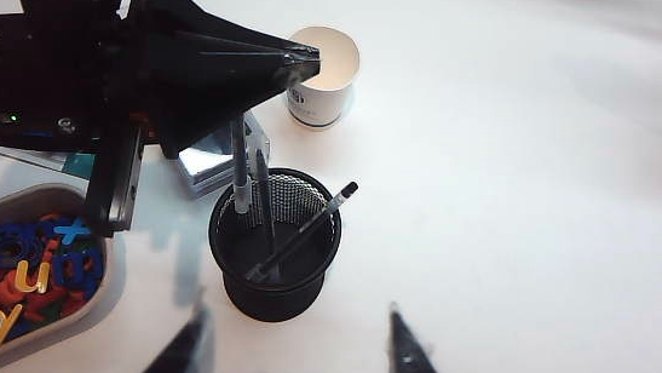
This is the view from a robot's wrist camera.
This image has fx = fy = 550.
### my fingertips and the pen container at x=282, y=298: how far apart?
about 317 mm

### Robot, how far are your fingertips from the white paper cup at x=320, y=98?
about 388 mm

